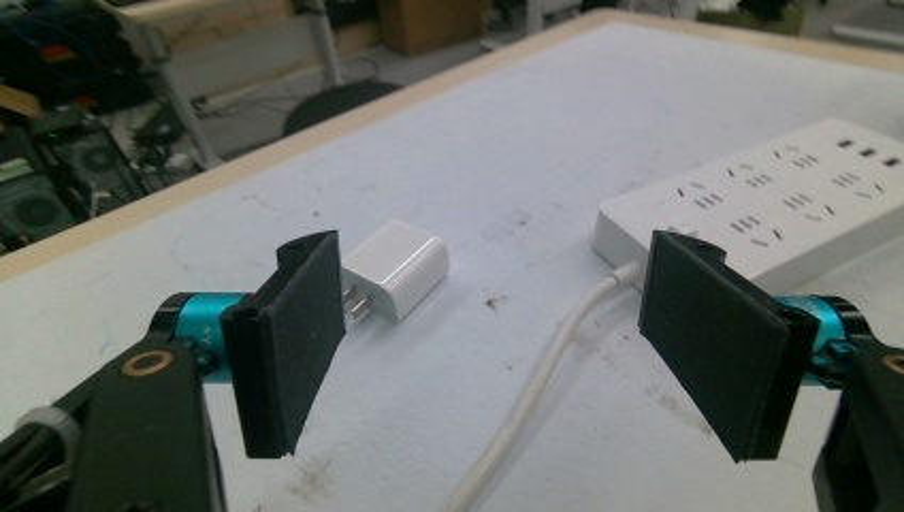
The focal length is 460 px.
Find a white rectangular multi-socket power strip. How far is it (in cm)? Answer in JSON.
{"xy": [796, 203], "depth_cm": 26.4}
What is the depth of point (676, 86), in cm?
46.1
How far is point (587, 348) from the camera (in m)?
0.236
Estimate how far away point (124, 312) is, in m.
0.280
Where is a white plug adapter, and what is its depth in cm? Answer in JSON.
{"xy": [397, 265], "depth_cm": 25.2}
